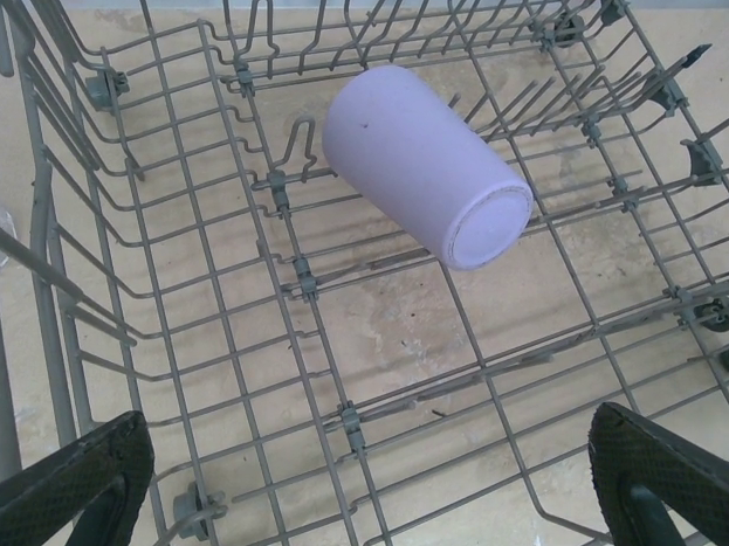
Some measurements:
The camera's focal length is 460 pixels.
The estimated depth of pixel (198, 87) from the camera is 415 millimetres.
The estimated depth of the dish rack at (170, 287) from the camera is 325 millimetres.
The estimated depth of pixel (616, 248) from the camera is 443 millimetres.
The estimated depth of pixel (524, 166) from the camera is 410 millimetres.
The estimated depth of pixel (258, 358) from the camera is 347 millimetres.
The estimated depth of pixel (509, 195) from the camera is 238 millimetres.
